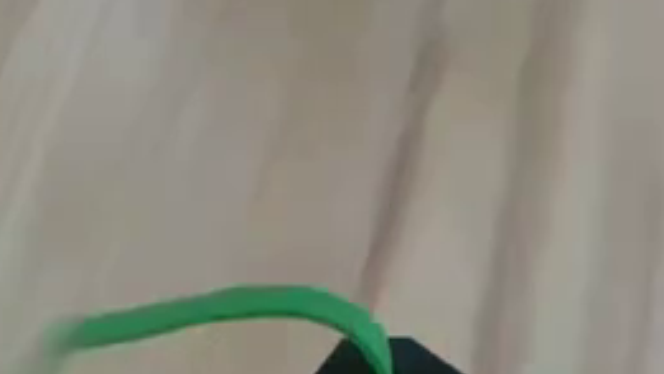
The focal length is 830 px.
Operator: Quick one: depth of the surface at column 166, row 311?
a) 14 centimetres
b) 4 centimetres
c) 26 centimetres
d) 7 centimetres
Robot: c
Operator: What distance is the surface at column 11, row 128 from the camera at?
a) 26 centimetres
b) 39 centimetres
Robot: a
Operator: Say the depth of the surface at column 581, row 253.
a) 20 centimetres
b) 34 centimetres
Robot: b
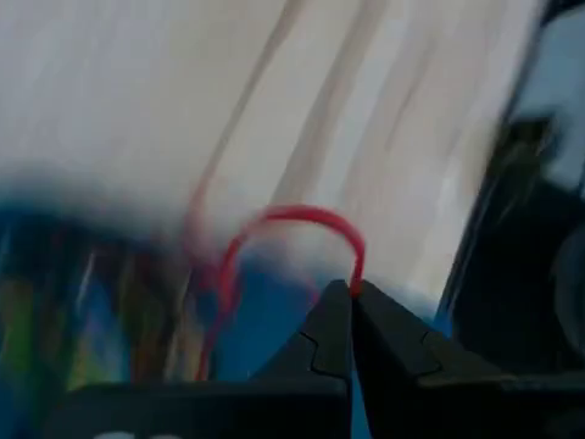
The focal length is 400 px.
Operator: Quick one: depth of the surface at column 199, row 101?
a) 24 centimetres
b) 12 centimetres
c) 48 centimetres
Robot: a
Operator: What distance is the surface at column 49, row 277 from the camera at?
a) 45 centimetres
b) 30 centimetres
c) 14 centimetres
d) 20 centimetres
Robot: d
Operator: Say the depth of the surface at column 15, row 82.
a) 29 centimetres
b) 19 centimetres
c) 13 centimetres
Robot: b
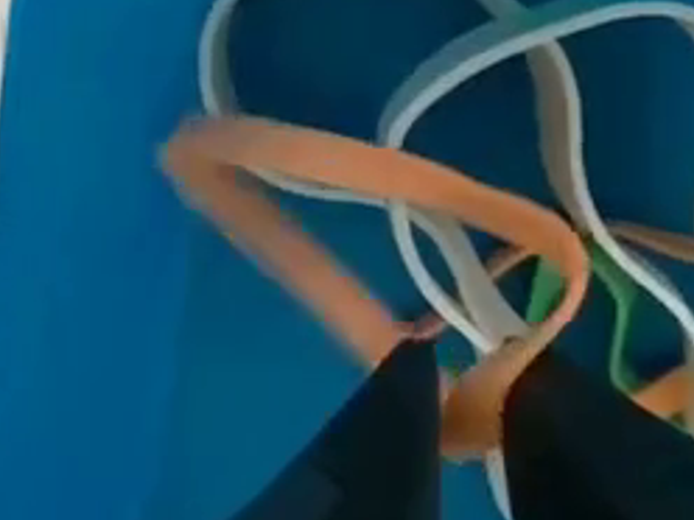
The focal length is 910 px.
Operator: Quick one: depth of the surface at column 393, row 499?
a) 10 centimetres
b) 7 centimetres
Robot: b
Operator: What distance is the surface at column 547, row 48 from the camera at?
a) 14 centimetres
b) 9 centimetres
Robot: a
Operator: Say the depth of the surface at column 684, row 448.
a) 15 centimetres
b) 32 centimetres
c) 7 centimetres
Robot: c
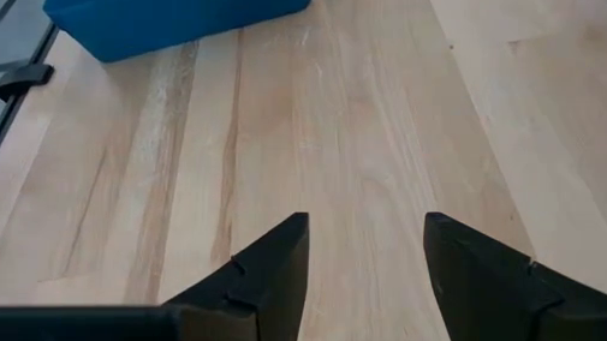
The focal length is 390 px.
Operator: Quick one: depth of the surface at column 332, row 306?
a) 23 centimetres
b) 11 centimetres
Robot: a
Operator: What distance is the surface at column 429, row 205 from the camera at?
a) 15 centimetres
b) 25 centimetres
c) 6 centimetres
d) 10 centimetres
Robot: b
Operator: Say the depth of the surface at column 273, row 172.
a) 29 centimetres
b) 16 centimetres
c) 51 centimetres
d) 9 centimetres
Robot: a
